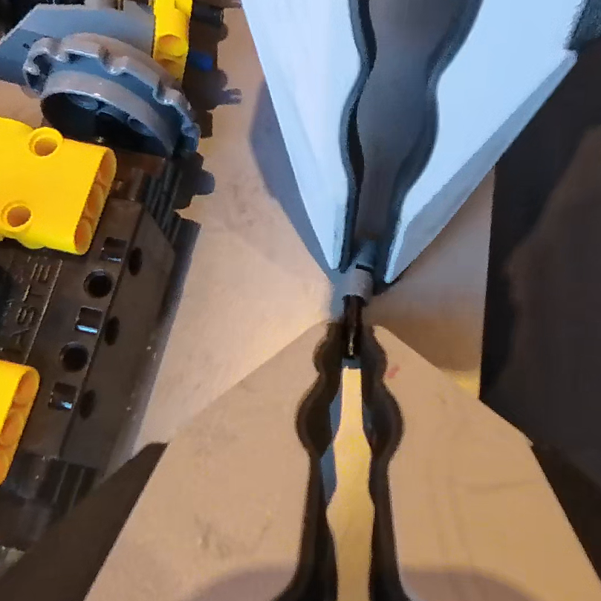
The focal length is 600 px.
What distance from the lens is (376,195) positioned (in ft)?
0.556

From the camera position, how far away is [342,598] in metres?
0.131

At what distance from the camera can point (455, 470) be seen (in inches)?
3.36

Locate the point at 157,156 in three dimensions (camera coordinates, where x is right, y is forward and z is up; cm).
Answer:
(-3.4, 16.1, 3.4)

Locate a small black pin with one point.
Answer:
(349,331)

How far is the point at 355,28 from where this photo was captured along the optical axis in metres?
0.120

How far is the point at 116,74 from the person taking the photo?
14.2 cm

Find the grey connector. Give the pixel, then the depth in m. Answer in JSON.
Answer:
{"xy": [358, 281], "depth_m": 0.152}

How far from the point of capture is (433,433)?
9.4 centimetres

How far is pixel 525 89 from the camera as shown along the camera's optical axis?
119mm

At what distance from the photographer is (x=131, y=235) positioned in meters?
0.133
